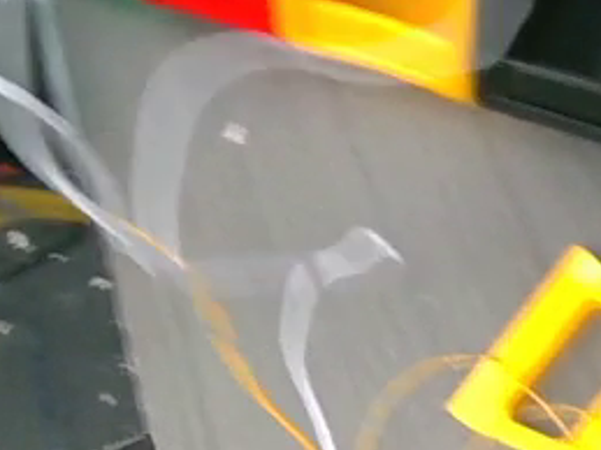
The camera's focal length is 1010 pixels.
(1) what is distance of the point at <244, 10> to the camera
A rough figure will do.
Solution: 57 cm
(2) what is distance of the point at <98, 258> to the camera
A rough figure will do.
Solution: 61 cm
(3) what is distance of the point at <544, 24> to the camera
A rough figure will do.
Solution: 49 cm
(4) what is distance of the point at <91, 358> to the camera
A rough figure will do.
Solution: 59 cm
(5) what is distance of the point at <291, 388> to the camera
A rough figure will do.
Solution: 51 cm
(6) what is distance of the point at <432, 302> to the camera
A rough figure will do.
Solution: 49 cm
